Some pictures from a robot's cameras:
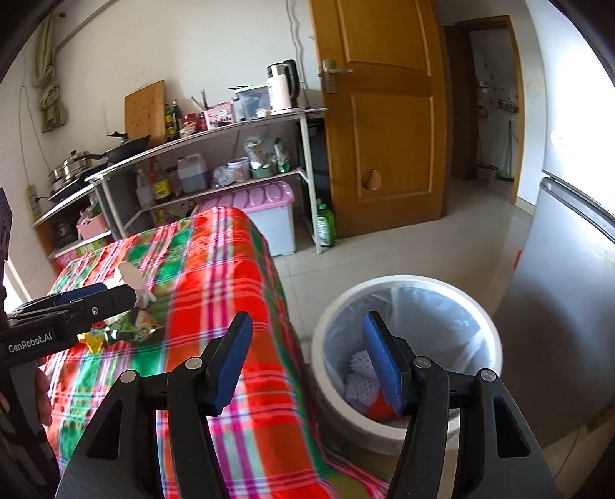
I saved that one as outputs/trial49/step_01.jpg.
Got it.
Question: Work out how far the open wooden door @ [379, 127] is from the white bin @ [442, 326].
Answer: About 109.1 centimeters

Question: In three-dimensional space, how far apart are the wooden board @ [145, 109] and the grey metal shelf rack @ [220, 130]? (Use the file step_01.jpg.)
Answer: About 67.3 centimeters

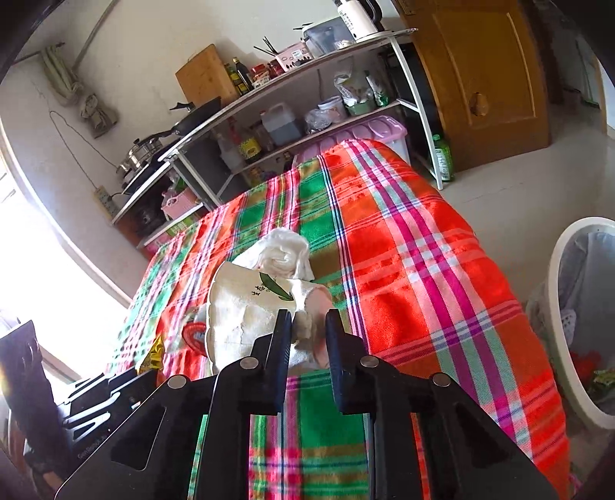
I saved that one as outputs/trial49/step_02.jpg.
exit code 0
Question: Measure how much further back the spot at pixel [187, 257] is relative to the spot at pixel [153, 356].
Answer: About 24.1 centimeters

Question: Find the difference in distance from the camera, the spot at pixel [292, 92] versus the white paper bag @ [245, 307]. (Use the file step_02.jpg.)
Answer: About 91.1 centimeters

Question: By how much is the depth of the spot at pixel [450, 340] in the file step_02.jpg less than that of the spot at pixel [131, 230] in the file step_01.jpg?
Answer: 93.4 centimeters

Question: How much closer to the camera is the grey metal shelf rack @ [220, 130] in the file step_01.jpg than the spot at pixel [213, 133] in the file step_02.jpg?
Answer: 23.8 centimeters

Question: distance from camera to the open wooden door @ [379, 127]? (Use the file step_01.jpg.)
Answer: About 105.3 centimeters

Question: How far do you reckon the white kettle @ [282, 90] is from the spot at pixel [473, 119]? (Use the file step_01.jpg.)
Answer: About 250.1 centimeters

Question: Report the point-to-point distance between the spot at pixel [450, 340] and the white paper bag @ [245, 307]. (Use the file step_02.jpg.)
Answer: About 12.9 centimeters

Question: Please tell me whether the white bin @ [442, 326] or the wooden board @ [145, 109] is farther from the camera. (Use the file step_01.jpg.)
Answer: The wooden board

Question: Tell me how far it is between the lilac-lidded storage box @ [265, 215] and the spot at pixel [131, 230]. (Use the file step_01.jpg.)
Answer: About 78.5 centimeters

